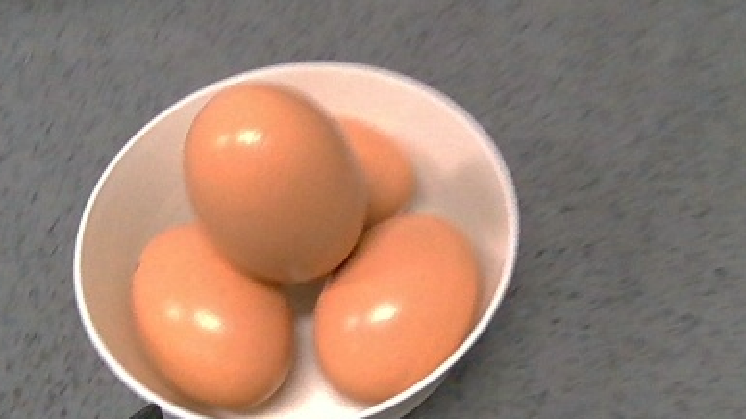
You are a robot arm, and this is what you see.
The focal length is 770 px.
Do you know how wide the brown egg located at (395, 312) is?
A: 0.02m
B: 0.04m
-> B: 0.04m
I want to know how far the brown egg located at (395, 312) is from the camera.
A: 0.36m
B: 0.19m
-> B: 0.19m
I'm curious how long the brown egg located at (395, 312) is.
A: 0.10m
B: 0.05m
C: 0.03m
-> B: 0.05m
